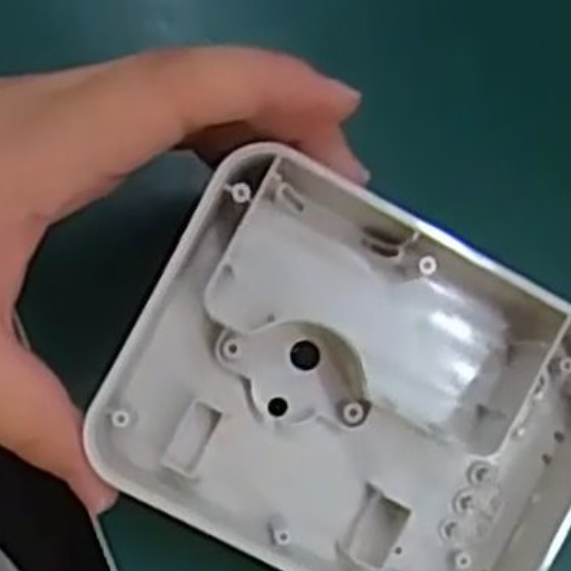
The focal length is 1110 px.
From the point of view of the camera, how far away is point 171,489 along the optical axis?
31.1 centimetres

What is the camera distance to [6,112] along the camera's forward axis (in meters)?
0.28

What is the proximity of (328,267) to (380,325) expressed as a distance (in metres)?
0.02

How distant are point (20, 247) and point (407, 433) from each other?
12.2cm

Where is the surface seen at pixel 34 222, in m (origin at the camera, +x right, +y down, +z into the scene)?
(-0.061, -0.015, 0.282)

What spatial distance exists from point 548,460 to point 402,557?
5.2cm

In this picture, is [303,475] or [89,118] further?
[303,475]

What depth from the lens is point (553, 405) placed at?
1.069 ft

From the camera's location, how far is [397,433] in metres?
0.33

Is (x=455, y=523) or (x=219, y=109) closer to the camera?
(x=219, y=109)

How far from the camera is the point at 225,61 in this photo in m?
0.27

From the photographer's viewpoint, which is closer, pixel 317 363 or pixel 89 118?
pixel 89 118

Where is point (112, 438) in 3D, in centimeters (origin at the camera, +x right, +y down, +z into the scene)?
(-4.8, 4.3, 31.3)

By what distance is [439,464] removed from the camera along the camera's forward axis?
0.33m

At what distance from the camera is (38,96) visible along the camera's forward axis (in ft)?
0.92

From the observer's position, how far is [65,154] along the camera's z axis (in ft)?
0.90

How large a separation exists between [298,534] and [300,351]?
0.176ft

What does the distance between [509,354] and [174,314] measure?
0.10 m

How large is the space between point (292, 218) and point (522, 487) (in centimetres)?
10.4

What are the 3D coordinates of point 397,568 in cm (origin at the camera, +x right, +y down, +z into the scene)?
(3.3, 8.4, 32.4)

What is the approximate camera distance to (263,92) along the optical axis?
10.71 inches
